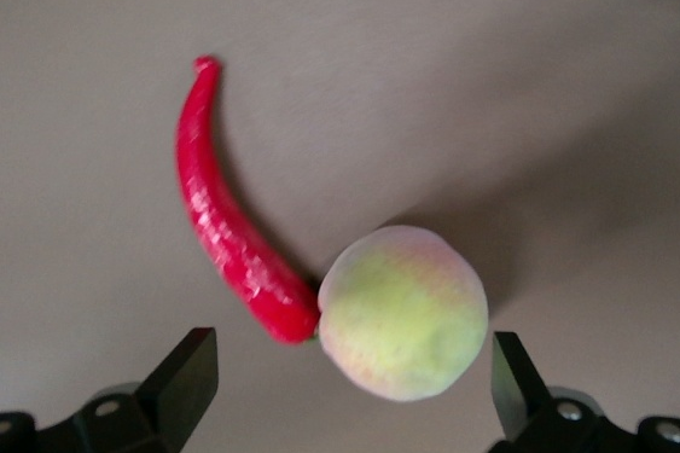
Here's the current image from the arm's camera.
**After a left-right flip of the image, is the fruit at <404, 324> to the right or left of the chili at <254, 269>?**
left

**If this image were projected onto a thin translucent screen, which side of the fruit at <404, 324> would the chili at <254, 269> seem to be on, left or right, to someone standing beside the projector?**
left

